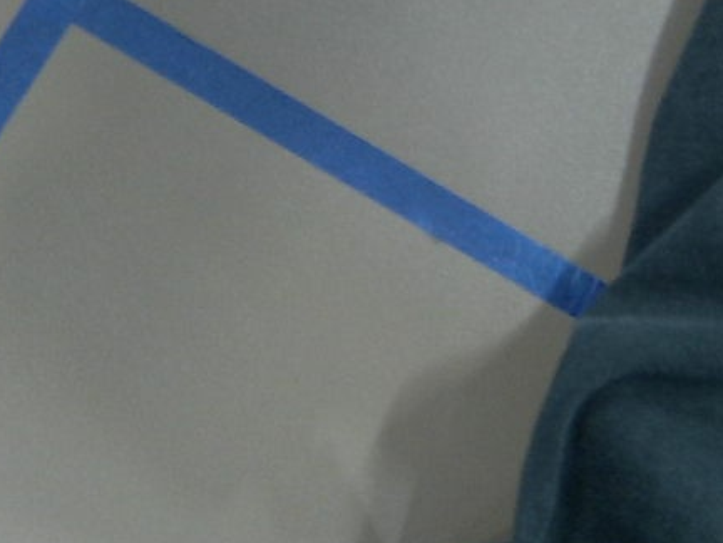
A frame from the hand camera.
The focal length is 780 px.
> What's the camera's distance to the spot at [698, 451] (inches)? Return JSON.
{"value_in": 6.1}
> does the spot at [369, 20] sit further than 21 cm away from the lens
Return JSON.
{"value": false}
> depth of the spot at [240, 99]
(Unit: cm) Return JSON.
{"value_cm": 16.4}
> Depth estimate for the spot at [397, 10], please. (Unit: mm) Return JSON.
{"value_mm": 165}
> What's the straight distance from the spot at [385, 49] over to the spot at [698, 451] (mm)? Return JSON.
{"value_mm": 105}
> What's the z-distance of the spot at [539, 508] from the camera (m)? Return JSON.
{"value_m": 0.159}
